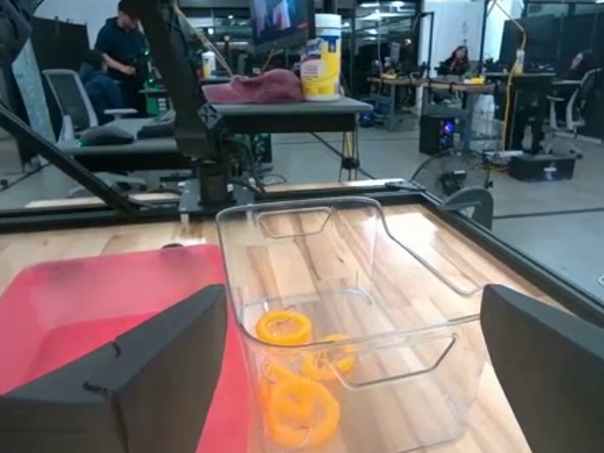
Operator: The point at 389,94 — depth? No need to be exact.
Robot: 5.41 meters.
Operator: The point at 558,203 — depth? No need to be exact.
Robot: 3.39 meters.
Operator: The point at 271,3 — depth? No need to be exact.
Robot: 1.17 meters.
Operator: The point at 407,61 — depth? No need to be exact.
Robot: 5.23 meters.
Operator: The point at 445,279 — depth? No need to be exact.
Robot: 0.51 meters.
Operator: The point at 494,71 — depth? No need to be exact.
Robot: 4.48 meters.
